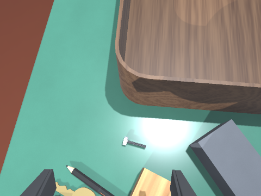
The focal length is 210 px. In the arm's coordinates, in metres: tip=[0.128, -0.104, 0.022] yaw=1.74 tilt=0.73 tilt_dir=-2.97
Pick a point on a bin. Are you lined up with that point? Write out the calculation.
Bin: pixel (216, 54)
Where the gripper would land if it went straight down: (121, 171)
Offset right in the image: about 0.117 m
Offset up in the image: about 0.141 m
Image right, in the arm's axes = (cos(yaw), sin(yaw)) = (cos(1.74), sin(1.74)) = (-0.168, 0.986)
Image up, in the arm's axes = (-sin(yaw), cos(yaw)) = (-0.986, -0.168)
Move = offset right * image right + offset up * image up = 0.117 * (-0.168, 0.986) + 0.141 * (-0.986, -0.168) = (-0.159, 0.092) m
Goal = tip + move = (0.128, -0.104) + (-0.159, 0.092) = (-0.031, -0.012) m
Length of the move = sqrt((-0.159)^2 + 0.092^2) = 0.184 m
Lined up (within 0.02 m)? 0.184 >= 0.02, so no
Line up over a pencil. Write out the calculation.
Pencil: pixel (89, 182)
Where the gripper would land if it went straight down: (121, 171)
Offset right in the image: about -0.033 m
Offset up in the image: about -0.010 m
Image right, in the arm's axes = (cos(yaw), sin(yaw)) = (cos(1.74), sin(1.74)) = (-0.168, 0.986)
Image up, in the arm's axes = (-sin(yaw), cos(yaw)) = (-0.986, -0.168)
Move = offset right * image right + offset up * image up = -0.033 * (-0.168, 0.986) + (-0.010) * (-0.986, -0.168) = (0.015, -0.031) m
Goal = tip + move = (0.128, -0.104) + (0.015, -0.031) = (0.143, -0.135) m
Length of the move = sqrt(0.015^2 + (-0.031)^2) = 0.034 m
Lined up before the move (within 0.02 m)? 0.034 >= 0.02, so no
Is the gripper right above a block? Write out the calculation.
Block: pixel (151, 185)
Where the gripper would land if it went straight down: (121, 171)
Offset right in the image: about 0.030 m
Offset up in the image: about -0.011 m
Image right, in the arm's axes = (cos(yaw), sin(yaw)) = (cos(1.74), sin(1.74)) = (-0.168, 0.986)
Image up, in the arm's axes = (-sin(yaw), cos(yaw)) = (-0.986, -0.168)
Move = offset right * image right + offset up * image up = 0.030 * (-0.168, 0.986) + (-0.011) * (-0.986, -0.168) = (0.006, 0.031) m
Goal = tip + move = (0.128, -0.104) + (0.006, 0.031) = (0.134, -0.073) m
Length of the move = sqrt(0.006^2 + 0.031^2) = 0.032 m
Lined up (within 0.02 m)? 0.032 >= 0.02, so no
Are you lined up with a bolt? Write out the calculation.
Bolt: pixel (132, 142)
Where the gripper would land if it went straight down: (121, 171)
Offset right in the image: about 0.011 m
Offset up in the image: about 0.031 m
Image right, in the arm's axes = (cos(yaw), sin(yaw)) = (cos(1.74), sin(1.74)) = (-0.168, 0.986)
Image up, in the arm's axes = (-sin(yaw), cos(yaw)) = (-0.986, -0.168)
Move = offset right * image right + offset up * image up = 0.011 * (-0.168, 0.986) + 0.031 * (-0.986, -0.168) = (-0.032, 0.006) m
Goal = tip + move = (0.128, -0.104) + (-0.032, 0.006) = (0.096, -0.098) m
Length of the move = sqrt((-0.032)^2 + 0.006^2) = 0.033 m
Lined up (within 0.02 m)? 0.033 >= 0.02, so no
